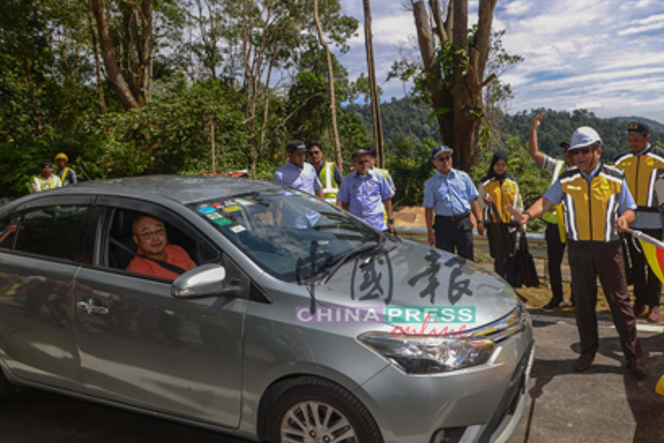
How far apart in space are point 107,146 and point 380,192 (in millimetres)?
12814

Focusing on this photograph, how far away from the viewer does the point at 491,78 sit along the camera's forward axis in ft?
35.6

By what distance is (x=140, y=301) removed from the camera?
321 centimetres

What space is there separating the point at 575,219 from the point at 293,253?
245 centimetres

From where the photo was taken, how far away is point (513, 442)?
3.31 metres

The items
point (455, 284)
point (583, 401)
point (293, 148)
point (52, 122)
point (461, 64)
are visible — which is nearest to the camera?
point (455, 284)

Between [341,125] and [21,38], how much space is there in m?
18.8

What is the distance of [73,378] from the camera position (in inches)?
139

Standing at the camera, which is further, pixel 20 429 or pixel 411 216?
pixel 411 216

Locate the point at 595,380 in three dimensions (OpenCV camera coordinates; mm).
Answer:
(2083, 1260, 4111)

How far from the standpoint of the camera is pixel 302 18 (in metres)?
30.4

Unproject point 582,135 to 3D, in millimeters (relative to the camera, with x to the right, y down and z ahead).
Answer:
(1998, -688, 4155)

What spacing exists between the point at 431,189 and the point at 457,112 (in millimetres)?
5819

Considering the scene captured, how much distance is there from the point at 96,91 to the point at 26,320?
101ft

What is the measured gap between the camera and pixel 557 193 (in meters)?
4.50

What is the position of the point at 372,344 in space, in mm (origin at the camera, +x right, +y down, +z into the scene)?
(203, 604, 2644)

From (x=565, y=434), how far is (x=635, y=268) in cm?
295

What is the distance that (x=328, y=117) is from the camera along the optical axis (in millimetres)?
34716

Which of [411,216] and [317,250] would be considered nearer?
[317,250]

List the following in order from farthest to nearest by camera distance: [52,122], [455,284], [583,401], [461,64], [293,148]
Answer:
[52,122]
[461,64]
[293,148]
[583,401]
[455,284]

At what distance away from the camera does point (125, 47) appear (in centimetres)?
3299

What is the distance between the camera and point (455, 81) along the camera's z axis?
11576 millimetres

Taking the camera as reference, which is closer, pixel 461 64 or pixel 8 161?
pixel 461 64
